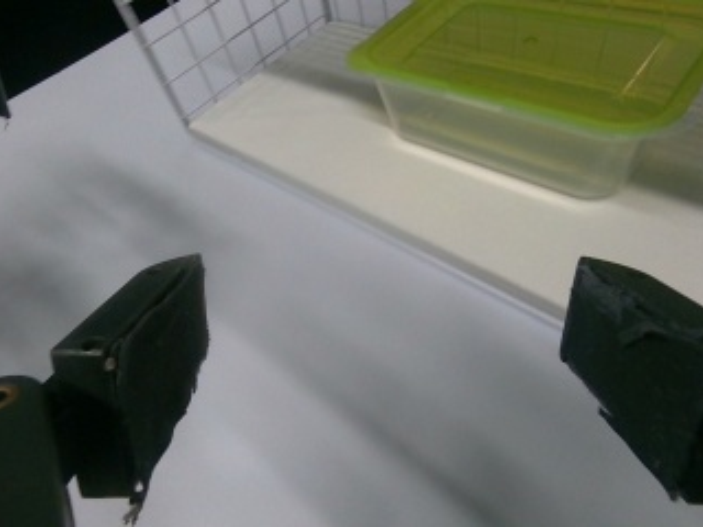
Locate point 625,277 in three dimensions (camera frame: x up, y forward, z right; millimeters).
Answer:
(-3, 86, 49)

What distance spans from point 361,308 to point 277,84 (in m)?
0.195

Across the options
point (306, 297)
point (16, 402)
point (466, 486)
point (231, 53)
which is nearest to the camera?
point (16, 402)

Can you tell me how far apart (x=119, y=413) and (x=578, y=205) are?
214 mm

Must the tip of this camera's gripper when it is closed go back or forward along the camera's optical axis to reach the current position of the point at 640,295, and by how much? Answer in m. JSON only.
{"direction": "back", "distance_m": 0.034}

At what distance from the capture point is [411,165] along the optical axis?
260 millimetres

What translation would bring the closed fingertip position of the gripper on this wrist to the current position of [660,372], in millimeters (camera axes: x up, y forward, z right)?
(-8, -39, 42)

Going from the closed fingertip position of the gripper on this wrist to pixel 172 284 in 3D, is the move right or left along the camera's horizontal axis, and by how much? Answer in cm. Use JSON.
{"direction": "left", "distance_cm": 3.6}

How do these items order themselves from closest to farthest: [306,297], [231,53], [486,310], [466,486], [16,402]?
[16,402] → [466,486] → [486,310] → [306,297] → [231,53]

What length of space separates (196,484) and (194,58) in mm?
363

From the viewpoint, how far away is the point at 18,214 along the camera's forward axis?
31.8cm

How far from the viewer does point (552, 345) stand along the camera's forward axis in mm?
198

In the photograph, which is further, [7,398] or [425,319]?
[425,319]

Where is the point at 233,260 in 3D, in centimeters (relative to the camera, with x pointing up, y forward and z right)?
(0.2, 25.8, -6.4)

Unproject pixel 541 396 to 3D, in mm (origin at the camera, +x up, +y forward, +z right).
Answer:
(-51, 186, 73)

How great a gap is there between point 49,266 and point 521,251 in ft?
0.871

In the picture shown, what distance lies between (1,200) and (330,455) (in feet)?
1.014

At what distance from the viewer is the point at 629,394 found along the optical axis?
8.0 centimetres

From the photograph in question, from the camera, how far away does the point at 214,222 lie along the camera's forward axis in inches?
10.99

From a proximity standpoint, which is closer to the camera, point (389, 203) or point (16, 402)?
point (16, 402)

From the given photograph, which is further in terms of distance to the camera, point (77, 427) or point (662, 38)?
point (662, 38)

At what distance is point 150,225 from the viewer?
0.288 metres

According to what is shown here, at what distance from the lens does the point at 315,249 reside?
25.3 cm

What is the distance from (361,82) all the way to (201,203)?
0.439 feet

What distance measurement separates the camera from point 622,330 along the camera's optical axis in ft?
0.266

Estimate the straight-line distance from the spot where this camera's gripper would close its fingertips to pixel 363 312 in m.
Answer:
0.112

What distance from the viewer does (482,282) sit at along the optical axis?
0.717 ft
